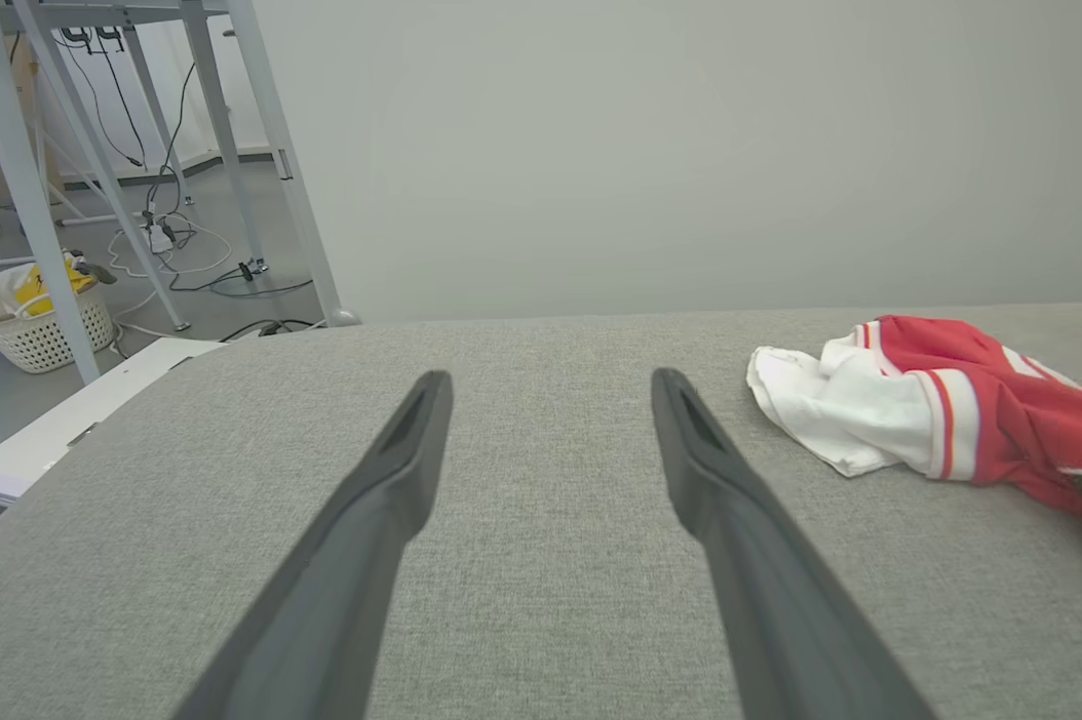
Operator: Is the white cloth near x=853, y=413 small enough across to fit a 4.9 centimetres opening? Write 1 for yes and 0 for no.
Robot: 0
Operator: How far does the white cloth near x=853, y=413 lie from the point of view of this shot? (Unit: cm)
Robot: Roughly 24.0 centimetres
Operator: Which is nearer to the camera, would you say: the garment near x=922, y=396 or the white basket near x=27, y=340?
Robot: The garment
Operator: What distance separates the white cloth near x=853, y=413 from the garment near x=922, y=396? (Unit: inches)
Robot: Roughly 1.2 inches
